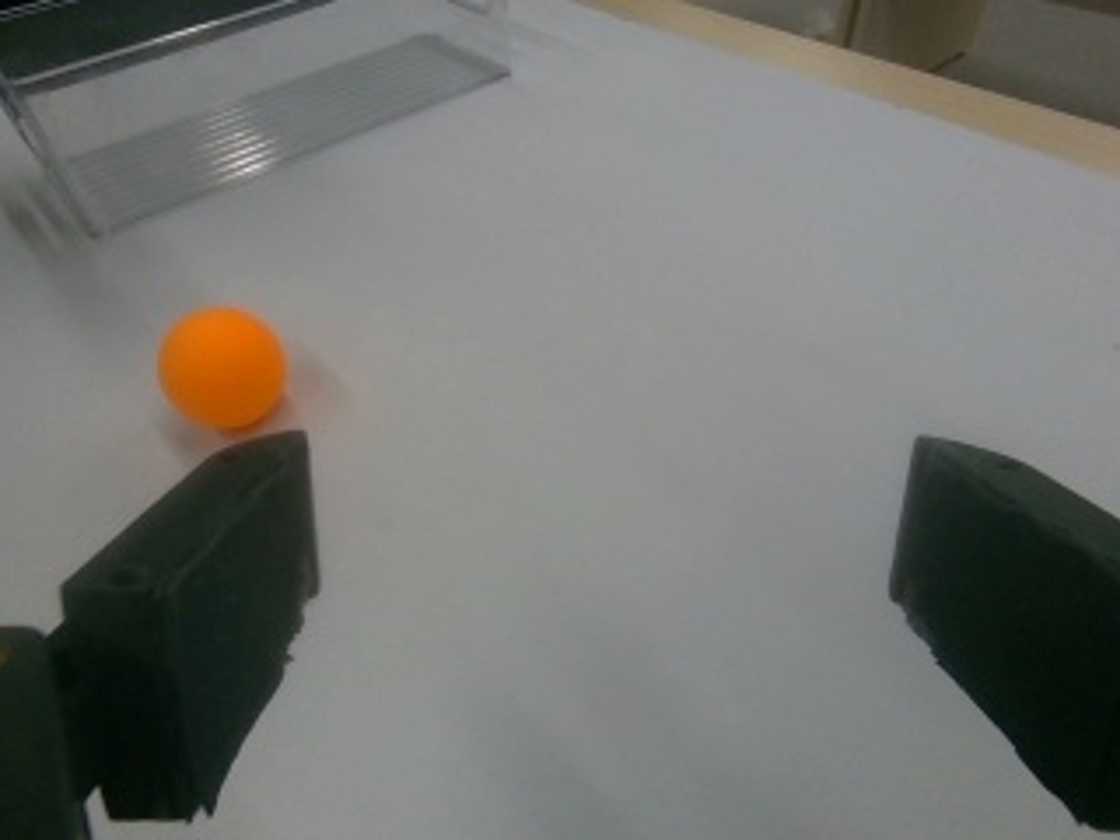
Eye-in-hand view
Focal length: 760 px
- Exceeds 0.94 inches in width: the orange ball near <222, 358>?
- Yes.
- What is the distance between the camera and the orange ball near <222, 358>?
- Roughly 23.8 centimetres from the viewpoint.
